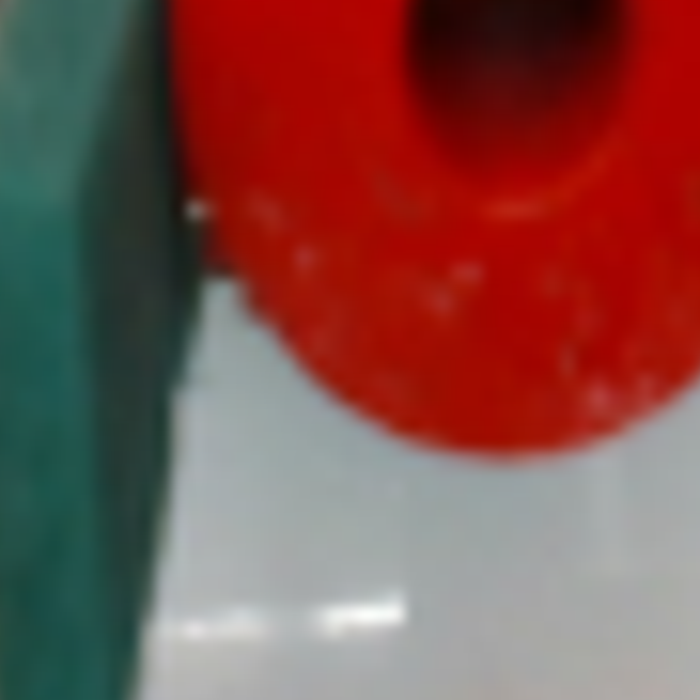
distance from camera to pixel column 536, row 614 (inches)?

11.1 in from the camera.

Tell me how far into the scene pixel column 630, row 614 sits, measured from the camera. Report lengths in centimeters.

Looks like 28.2 cm.

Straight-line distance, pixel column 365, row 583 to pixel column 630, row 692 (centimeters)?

Roughly 7.5 cm.

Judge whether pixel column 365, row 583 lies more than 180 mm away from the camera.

yes

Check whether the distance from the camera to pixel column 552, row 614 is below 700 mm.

yes

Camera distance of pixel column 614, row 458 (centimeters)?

Approximately 26.8 cm.

